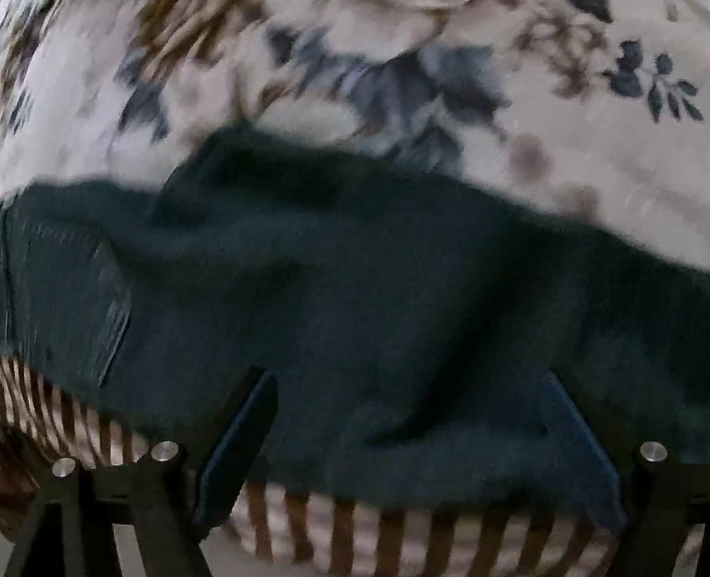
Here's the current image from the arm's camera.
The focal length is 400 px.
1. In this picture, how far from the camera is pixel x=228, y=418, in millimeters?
about 92 millimeters
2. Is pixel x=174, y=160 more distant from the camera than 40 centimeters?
no
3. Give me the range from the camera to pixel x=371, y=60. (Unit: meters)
about 0.211 meters
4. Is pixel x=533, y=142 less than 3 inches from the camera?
no
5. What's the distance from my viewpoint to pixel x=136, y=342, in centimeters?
about 23.2 centimeters
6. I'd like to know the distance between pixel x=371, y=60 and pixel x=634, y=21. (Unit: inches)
about 7.3 inches
